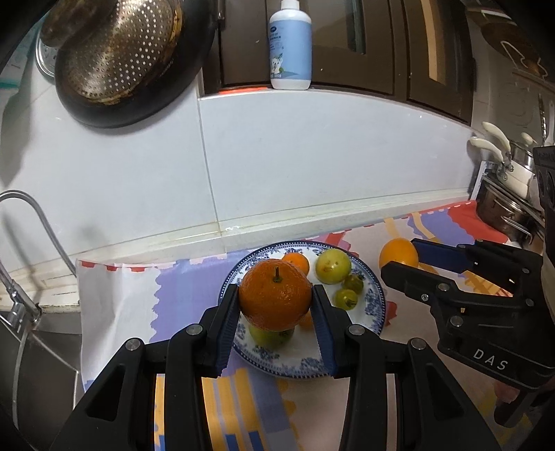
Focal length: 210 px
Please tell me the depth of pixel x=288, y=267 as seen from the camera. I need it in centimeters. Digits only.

10.7

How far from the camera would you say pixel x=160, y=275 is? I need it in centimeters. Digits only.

30.6

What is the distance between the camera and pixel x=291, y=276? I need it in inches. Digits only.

4.1

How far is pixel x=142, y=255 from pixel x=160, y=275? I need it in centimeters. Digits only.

4.6

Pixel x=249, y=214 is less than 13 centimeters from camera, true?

no

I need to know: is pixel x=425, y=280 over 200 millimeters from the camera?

no

